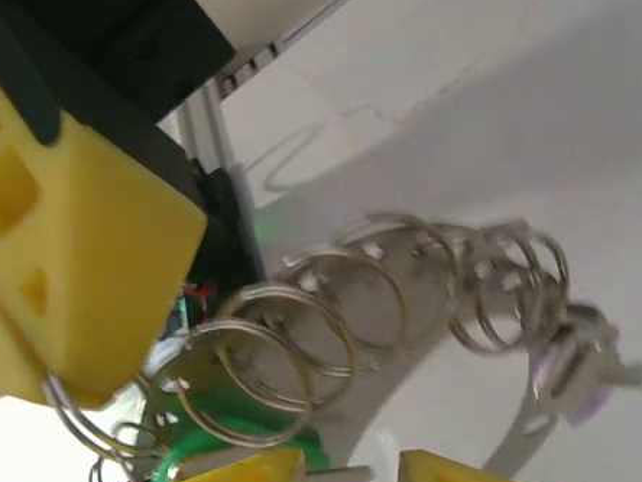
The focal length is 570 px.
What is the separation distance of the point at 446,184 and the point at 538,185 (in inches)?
2.60

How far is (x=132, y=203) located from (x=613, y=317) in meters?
0.28

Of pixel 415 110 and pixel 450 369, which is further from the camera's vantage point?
pixel 415 110

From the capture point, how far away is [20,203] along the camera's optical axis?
3.53 inches

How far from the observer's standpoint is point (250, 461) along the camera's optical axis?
83mm

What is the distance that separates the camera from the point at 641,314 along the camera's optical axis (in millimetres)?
284

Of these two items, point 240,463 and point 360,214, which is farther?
point 360,214

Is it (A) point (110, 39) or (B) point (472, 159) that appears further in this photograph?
(B) point (472, 159)

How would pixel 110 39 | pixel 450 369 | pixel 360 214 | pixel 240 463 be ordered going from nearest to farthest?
1. pixel 240 463
2. pixel 110 39
3. pixel 450 369
4. pixel 360 214

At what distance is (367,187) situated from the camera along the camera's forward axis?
0.44m

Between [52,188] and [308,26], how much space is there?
23.50 inches

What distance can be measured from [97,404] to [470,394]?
0.871 ft

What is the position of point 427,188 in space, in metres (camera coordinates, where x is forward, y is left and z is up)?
(0.407, -0.076, 0.037)

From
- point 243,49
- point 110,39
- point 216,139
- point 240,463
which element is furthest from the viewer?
point 243,49

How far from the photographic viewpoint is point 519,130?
1.269ft

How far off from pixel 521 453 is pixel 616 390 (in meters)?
0.06

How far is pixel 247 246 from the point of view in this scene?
0.48 metres

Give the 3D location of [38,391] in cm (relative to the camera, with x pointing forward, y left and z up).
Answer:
(7.9, 3.9, -2.1)

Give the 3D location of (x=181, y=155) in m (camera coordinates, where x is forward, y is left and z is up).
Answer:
(0.128, 0.031, 0.019)

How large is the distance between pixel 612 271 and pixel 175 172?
0.883 ft

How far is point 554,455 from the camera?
274mm

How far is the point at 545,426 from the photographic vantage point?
28.3 cm

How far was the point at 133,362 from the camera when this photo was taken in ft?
0.30
